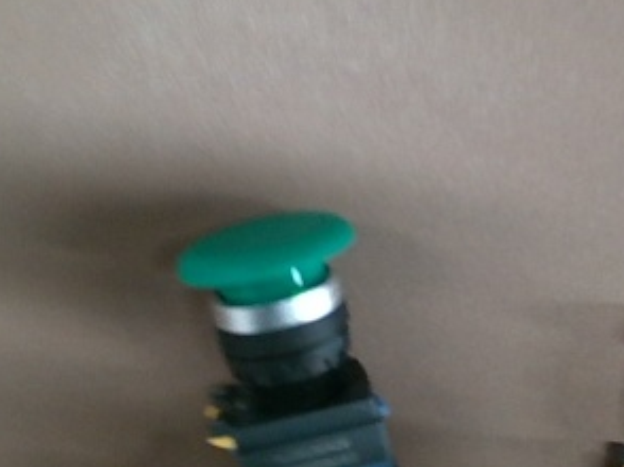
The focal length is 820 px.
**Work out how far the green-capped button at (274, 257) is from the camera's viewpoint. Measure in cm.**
17.0 cm

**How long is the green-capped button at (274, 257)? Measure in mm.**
37 mm

